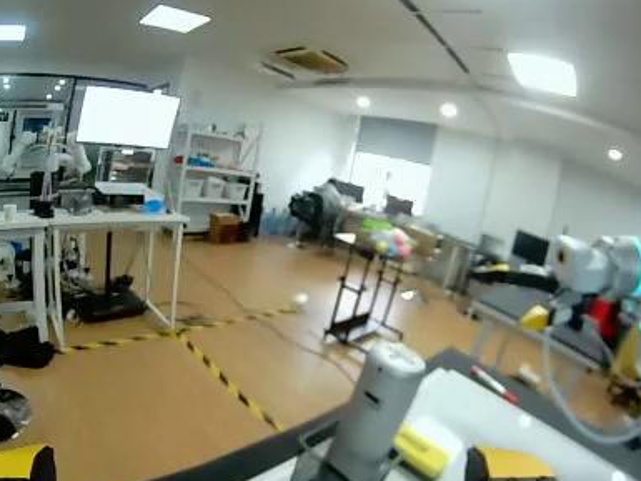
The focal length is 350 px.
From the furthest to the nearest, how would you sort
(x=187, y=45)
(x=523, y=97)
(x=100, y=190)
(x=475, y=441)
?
(x=187, y=45) → (x=523, y=97) → (x=100, y=190) → (x=475, y=441)

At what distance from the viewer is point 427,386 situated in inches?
23.83

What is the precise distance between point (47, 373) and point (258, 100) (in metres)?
4.699

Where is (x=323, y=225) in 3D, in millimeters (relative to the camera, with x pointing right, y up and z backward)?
(56, 235, -5537)

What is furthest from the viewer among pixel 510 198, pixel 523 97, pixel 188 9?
pixel 510 198

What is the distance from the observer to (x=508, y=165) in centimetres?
451.6

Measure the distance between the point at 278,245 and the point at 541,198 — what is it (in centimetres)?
390.7

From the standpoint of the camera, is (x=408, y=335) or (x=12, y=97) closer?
(x=408, y=335)

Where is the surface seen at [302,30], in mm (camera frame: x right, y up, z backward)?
(-96, 2159, -3150)

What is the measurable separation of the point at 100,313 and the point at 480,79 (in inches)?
161.52

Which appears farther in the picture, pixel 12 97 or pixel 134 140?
pixel 12 97

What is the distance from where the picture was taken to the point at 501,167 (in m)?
4.577

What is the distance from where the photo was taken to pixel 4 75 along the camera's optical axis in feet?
10.807

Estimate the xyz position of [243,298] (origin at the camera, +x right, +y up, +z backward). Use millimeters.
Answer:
(-641, -487, -2884)

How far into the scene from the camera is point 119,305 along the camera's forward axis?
6.795ft

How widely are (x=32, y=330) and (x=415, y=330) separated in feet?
9.816

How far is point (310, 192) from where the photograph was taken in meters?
5.621

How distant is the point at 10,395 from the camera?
99.5 centimetres

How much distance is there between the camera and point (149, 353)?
1727 millimetres

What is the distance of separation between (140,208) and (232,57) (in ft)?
10.631

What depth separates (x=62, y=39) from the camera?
9.860 feet

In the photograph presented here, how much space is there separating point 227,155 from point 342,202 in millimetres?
1985

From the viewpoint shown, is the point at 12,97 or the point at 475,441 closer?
the point at 475,441
